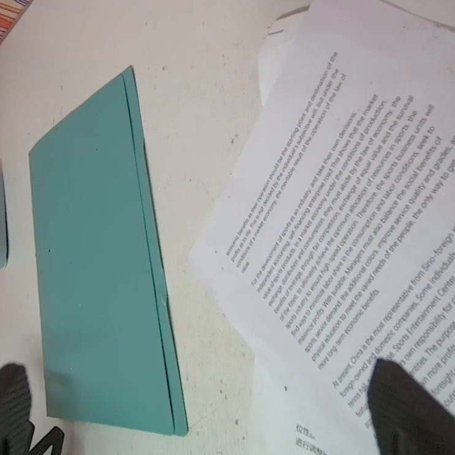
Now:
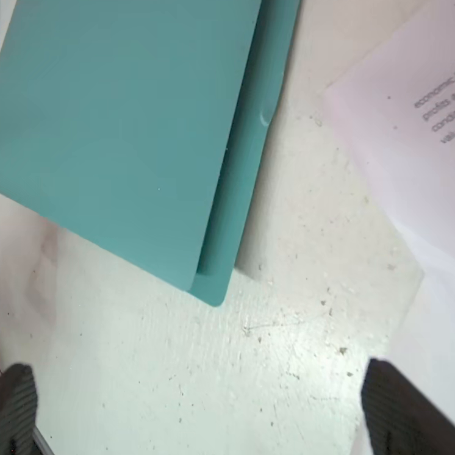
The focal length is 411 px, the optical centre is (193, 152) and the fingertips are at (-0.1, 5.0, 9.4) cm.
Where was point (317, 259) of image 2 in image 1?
[212, 362]
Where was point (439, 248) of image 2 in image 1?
[255, 336]
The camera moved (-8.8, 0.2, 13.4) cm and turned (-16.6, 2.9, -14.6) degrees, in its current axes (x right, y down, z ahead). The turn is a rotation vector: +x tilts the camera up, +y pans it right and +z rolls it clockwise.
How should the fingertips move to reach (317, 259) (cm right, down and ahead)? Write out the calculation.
Match in image 1: (212, 362)
Lens distortion: small
Without the rotation = (212, 362) rotated by (16.6, -2.9, 14.6) degrees = (156, 225)
Parallax in x = 156 − 317 = -161 px
Pixels from centre = 156 − 193 = -37 px
Depth = (focal length × move right − pixels from centre × move ahead) ÷ parallax = (411 × (-8.8) − (-37) × 13.4) ÷ (-161) = (-3616.8 − (-495.8)) ÷ (-161) = -3121 ÷ (-161) = 19.4 cm
Right of the camera ≈ 5.9 cm
Down from the camera ≈ 4.8 cm
Offset = (right, down, depth) − fingertips = (5.9, 4.8, 19.4) − (-0.1, 5.0, 9.4) = (6.0, -0.2, 10.0) cm
Would closing now pinch that exact spot? no
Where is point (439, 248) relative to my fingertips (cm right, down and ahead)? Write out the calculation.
Match in image 1: (255, 336)
Lens distortion: small
Without the rotation = (255, 336) rotated by (16.6, -2.9, 14.6) degrees = (200, 213)
Parallax in x = 200 − 439 = -239 px
Pixels from centre = 200 − 193 = 7 px
Depth = (focal length × move right − pixels from centre × move ahead) ÷ parallax = (411 × (-8.8) − 7 × 13.4) ÷ (-239) = (-3616.8 − 93.8) ÷ (-239) = -3710.6 ÷ (-239) = 15.5 cm
Right of the camera ≈ 9.3 cm
Down from the camera ≈ 3.4 cm
Offset = (right, down, depth) − fingertips = (9.3, 3.4, 15.5) − (-0.1, 5.0, 9.4) = (9.4, -1.6, 6.1) cm
Would closing now pinch that exact spot? no
